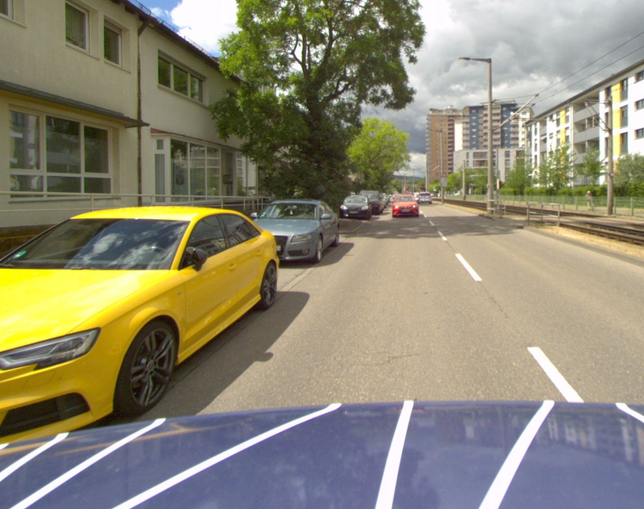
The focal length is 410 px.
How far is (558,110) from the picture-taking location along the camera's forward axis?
52.0 m

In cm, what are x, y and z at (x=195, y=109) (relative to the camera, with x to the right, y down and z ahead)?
(-485, -582, 1722)

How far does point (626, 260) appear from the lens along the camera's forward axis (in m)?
7.74

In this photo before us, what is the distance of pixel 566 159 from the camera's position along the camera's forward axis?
42.4m

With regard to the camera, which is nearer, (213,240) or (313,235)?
(213,240)

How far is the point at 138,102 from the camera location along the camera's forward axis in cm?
1362

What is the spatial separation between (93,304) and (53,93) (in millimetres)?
9356

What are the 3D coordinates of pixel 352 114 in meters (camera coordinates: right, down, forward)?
(1.75, -7.85, 22.61)

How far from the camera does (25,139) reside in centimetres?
1042

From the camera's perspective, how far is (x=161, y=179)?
1541cm

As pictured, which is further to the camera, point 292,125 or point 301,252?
point 292,125

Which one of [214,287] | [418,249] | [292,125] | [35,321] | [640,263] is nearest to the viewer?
[35,321]

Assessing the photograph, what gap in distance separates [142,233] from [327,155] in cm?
1473

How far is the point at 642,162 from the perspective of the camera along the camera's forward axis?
27439 mm

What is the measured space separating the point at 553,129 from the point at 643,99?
74.5 ft

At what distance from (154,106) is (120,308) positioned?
13.0 meters

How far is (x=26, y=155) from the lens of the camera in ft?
34.4

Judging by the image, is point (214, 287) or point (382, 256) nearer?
point (214, 287)

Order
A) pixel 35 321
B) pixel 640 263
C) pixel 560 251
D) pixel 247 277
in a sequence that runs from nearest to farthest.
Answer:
1. pixel 35 321
2. pixel 247 277
3. pixel 640 263
4. pixel 560 251

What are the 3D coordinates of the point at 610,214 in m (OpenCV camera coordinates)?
(17.69, -2.25, 22.38)

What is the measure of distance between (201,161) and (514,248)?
13.1m

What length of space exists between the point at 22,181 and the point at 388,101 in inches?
637

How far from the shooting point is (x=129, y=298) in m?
3.63
